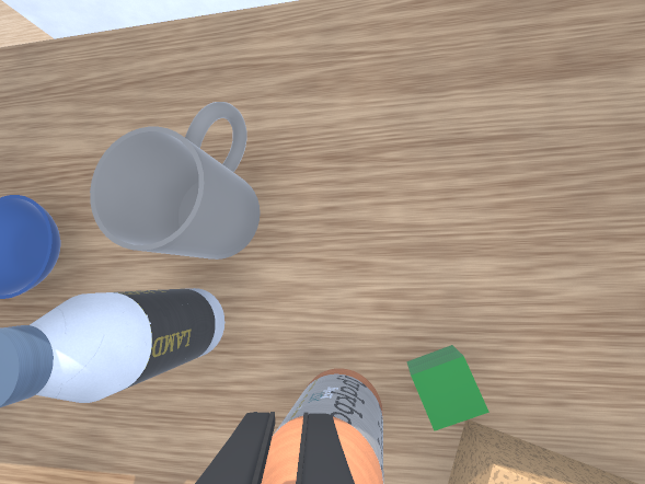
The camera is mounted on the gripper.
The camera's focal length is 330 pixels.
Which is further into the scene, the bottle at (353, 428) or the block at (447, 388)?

The block is more distant.

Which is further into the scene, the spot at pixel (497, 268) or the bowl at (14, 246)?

The bowl at (14, 246) is more distant.

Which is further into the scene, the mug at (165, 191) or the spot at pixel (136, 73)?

The spot at pixel (136, 73) is more distant.

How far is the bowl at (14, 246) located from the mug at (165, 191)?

About 168 millimetres apart.

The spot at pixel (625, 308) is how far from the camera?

211 millimetres, roughly.

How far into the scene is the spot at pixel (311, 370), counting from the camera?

Approximately 242 millimetres.

